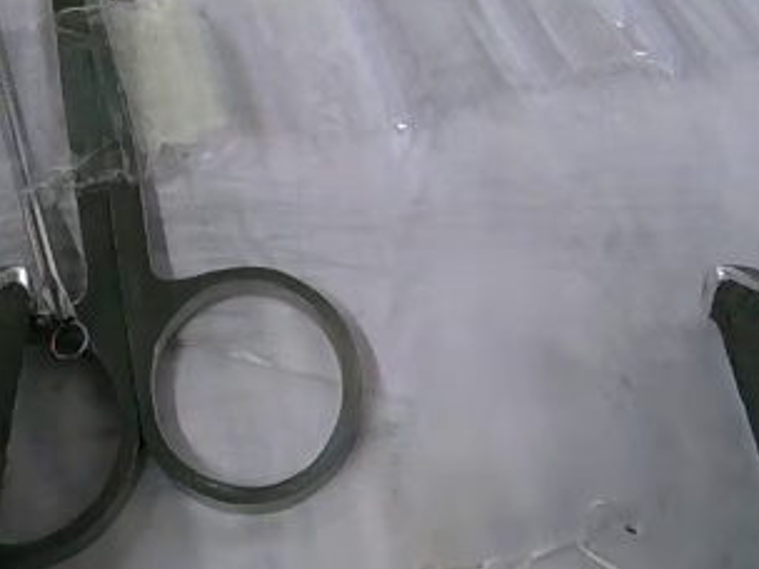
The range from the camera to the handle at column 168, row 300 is 10.9 cm.
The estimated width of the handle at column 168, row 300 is 2.3 cm.
